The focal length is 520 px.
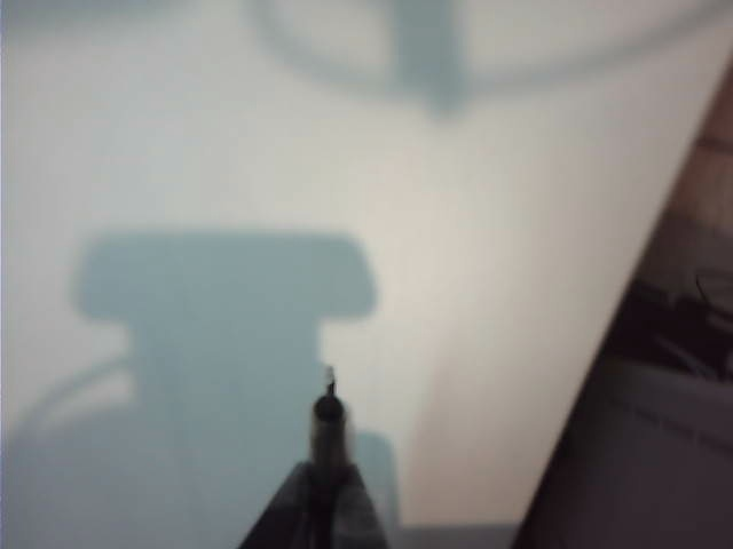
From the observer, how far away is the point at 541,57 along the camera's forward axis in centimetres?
15.3

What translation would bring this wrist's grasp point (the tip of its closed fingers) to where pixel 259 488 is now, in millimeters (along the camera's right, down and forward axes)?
(-27, 28, 67)

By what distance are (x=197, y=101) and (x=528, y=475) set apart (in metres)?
0.151

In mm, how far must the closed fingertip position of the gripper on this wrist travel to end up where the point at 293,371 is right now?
67

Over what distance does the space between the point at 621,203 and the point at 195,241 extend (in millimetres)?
128

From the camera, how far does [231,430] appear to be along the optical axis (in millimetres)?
160

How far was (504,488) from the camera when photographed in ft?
0.541

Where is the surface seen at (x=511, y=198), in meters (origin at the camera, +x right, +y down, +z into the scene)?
(0.041, -0.023, 0.157)

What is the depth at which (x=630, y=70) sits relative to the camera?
15.5cm

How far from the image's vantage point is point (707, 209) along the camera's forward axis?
997 mm

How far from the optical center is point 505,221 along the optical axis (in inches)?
6.19

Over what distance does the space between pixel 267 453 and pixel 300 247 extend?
0.212 ft

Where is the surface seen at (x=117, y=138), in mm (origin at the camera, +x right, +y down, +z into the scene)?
(-74, -39, 149)

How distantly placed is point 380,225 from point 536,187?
0.048 meters

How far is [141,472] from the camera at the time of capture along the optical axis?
0.525 ft

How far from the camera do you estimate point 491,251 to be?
6.22 inches

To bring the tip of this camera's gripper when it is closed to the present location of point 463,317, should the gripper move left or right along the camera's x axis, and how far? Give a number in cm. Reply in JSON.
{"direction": "right", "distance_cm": 3.6}

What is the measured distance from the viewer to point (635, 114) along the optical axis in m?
0.157

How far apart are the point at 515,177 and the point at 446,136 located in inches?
0.96

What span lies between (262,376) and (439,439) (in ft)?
0.191

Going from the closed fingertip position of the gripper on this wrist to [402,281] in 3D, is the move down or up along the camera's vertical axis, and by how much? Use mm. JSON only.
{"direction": "up", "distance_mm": 36}

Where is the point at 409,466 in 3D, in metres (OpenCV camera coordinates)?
(0.010, 0.059, 0.163)
